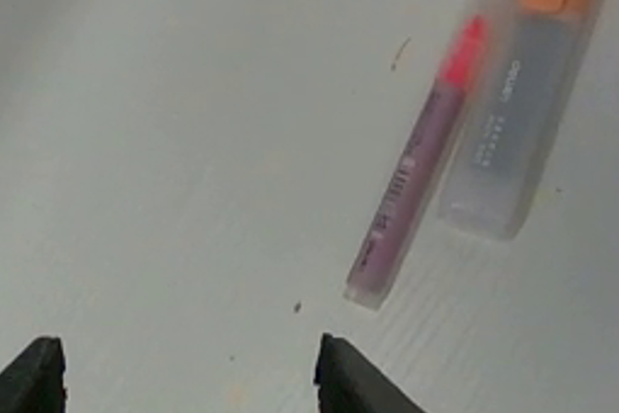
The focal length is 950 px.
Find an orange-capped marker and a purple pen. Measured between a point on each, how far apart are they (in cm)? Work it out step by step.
Orange-capped marker: at (501, 156), depth ≈ 30.2 cm
Purple pen: at (382, 253), depth ≈ 31.8 cm
Offset in the image plane ≈ 4.7 cm
Depth offset = 31.8 - 30.2 = 1.6 cm
Straight-line distance = √(offset in the image plane² + depth offset²) = √(4.7² + 1.6²) = 5.0 cm
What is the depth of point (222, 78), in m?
0.373
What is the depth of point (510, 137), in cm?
30.2
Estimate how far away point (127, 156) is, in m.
0.387
